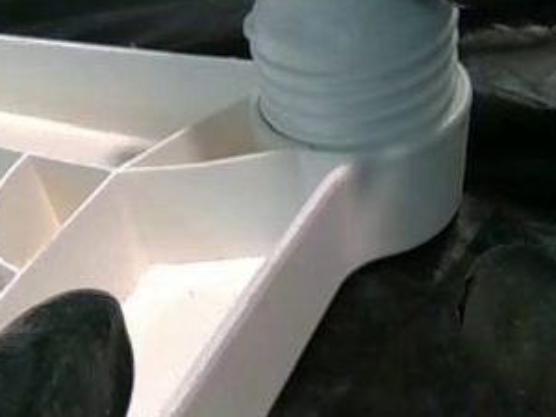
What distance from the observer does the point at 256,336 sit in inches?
5.41

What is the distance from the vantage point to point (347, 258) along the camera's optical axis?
0.566ft

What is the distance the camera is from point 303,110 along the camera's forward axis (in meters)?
0.163

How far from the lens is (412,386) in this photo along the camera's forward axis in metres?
0.150

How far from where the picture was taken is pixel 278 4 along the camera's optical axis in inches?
5.86

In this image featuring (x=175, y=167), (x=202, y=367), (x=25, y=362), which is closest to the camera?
(x=25, y=362)

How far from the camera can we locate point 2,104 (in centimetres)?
24.8

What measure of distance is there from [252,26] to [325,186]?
0.037m

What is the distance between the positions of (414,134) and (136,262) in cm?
7.1

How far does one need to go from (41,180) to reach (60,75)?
0.183ft

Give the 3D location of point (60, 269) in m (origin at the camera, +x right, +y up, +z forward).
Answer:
(-0.047, -0.013, 0.158)

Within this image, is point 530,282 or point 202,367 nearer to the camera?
point 530,282

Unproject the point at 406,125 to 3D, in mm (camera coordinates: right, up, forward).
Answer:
(27, 18, 161)

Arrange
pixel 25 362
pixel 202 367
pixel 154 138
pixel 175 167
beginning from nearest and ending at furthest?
pixel 25 362
pixel 202 367
pixel 175 167
pixel 154 138

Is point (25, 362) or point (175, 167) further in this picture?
point (175, 167)

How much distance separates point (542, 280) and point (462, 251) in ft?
0.295

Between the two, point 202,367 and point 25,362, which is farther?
point 202,367

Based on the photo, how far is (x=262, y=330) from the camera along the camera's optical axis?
140 mm

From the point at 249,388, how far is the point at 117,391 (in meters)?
0.047

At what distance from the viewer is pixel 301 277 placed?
152 millimetres

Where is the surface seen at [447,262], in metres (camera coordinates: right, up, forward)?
(0.039, -0.012, 0.177)

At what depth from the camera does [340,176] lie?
0.528 feet
